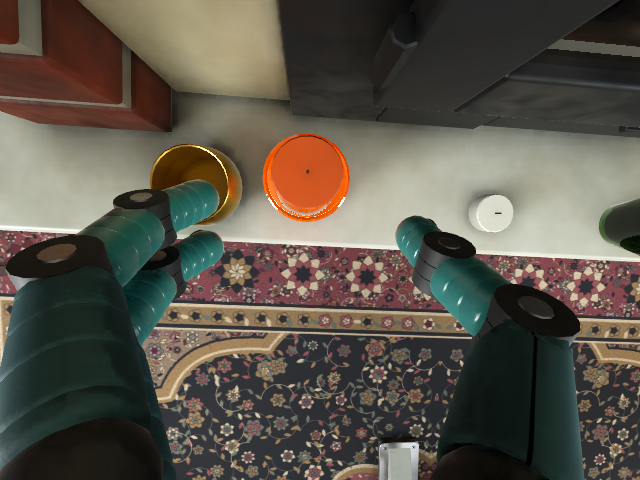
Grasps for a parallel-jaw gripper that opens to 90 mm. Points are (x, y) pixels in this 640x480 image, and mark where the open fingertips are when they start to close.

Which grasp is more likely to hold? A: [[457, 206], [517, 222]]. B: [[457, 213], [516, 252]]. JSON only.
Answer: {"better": "A", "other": "slips"}

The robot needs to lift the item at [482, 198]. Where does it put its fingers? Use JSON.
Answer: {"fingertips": [[487, 240], [491, 184]]}

